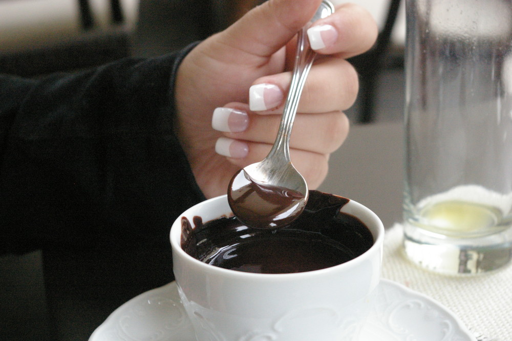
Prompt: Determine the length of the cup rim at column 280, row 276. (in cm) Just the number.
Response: 7.2

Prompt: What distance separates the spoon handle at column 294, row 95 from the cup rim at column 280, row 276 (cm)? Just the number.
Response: 11.2

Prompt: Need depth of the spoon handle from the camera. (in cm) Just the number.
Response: 33.5

